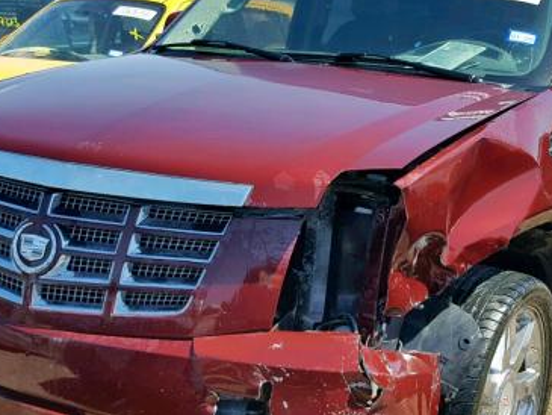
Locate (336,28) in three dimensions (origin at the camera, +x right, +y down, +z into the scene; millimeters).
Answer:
(249, -736, 3910)

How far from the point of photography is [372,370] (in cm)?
231

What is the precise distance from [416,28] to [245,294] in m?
1.77

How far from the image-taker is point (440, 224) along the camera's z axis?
8.36 feet

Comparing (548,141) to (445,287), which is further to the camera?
(548,141)

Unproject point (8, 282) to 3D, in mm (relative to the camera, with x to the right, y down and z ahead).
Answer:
(-734, 206, 2608)

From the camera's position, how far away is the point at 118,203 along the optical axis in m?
2.50

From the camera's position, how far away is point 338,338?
2.35 meters

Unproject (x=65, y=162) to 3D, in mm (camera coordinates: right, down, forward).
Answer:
(-570, -121, 2586)

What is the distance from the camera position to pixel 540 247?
11.1 feet

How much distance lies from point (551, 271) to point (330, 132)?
132cm

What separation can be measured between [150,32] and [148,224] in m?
5.42

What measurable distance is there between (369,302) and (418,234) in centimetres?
22

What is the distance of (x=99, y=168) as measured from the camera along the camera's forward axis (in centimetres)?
254

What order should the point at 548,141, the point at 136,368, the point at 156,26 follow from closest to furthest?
the point at 136,368 → the point at 548,141 → the point at 156,26

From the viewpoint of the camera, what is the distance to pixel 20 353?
8.27 ft

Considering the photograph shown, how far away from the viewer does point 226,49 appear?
3955mm

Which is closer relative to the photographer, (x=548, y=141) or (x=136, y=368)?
(x=136, y=368)

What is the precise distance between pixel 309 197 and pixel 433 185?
347mm

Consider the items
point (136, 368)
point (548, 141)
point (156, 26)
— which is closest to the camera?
point (136, 368)

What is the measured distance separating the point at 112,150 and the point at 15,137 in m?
0.36

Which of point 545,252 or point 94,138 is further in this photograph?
point 545,252

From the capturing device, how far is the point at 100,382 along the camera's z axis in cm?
242
